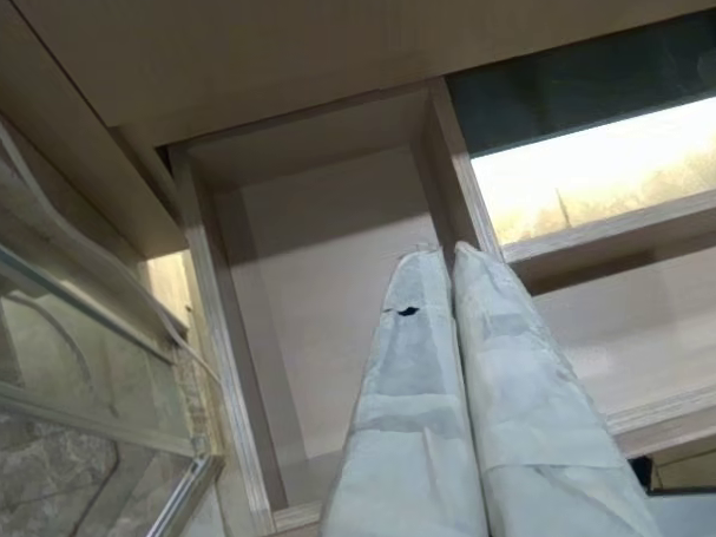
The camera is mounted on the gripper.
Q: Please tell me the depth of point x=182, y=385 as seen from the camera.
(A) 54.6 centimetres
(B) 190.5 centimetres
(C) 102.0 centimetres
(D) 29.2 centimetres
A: (C) 102.0 centimetres
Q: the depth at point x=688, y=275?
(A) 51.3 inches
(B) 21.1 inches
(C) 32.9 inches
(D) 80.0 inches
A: (C) 32.9 inches
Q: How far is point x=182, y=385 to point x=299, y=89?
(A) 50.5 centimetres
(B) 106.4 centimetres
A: (A) 50.5 centimetres
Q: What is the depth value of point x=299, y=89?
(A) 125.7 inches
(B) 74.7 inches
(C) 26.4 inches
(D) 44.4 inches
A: (C) 26.4 inches
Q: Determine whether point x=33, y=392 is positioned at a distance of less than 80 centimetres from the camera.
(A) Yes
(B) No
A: (A) Yes
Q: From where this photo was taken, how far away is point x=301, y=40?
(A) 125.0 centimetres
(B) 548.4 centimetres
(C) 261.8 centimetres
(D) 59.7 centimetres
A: (D) 59.7 centimetres
